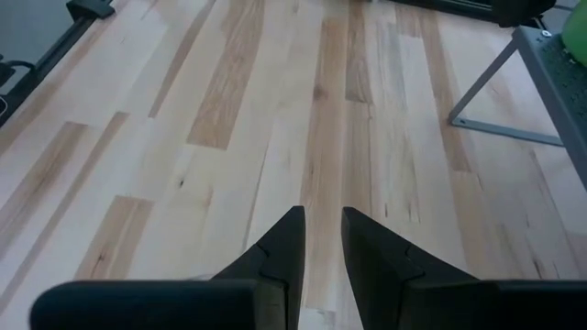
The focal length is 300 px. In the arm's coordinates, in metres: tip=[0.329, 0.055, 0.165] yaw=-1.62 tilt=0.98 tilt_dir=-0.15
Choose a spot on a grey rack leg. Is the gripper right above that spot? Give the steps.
Grey rack leg: pixel (463, 123)
Where the gripper would land: (276, 305)
Gap right in the picture ~ 0.247 m
Gap up in the picture ~ 0.234 m
Picture right, in the arm's axes = (cos(yaw), sin(yaw)) = (cos(-1.62), sin(-1.62)) = (-0.049, -0.999)
Picture up, in the arm's axes = (-sin(yaw), cos(yaw)) = (0.999, -0.049)
Move = gap right * picture right + gap up * picture up = 0.247 * (-0.049, -0.999) + 0.234 * (0.999, -0.049) = (0.222, -0.258) m
New position = tip + move = (0.329, 0.055) + (0.222, -0.258) = (0.551, -0.203) m
Length of the move = sqrt(0.222**2 + (-0.258)**2) = 0.340 m
Lined up (within 0.02 m)? 0.340 >= 0.02, so no
